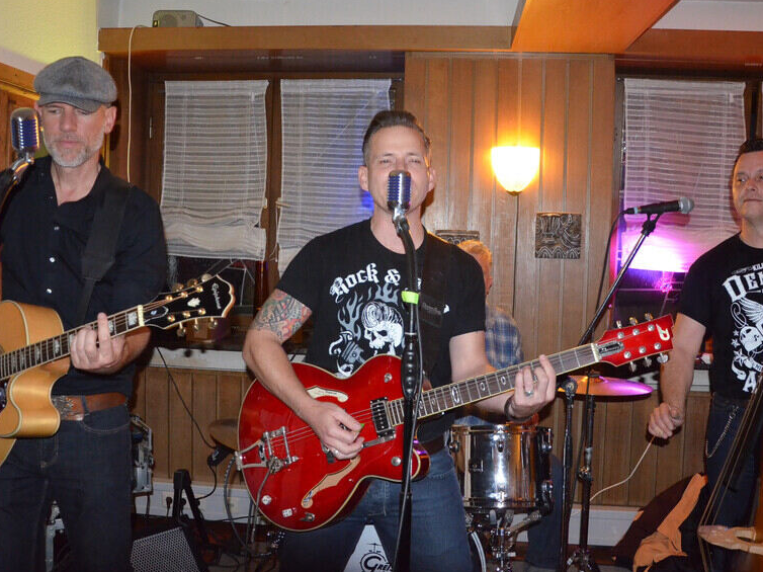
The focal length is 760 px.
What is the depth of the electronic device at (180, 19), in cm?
355.5
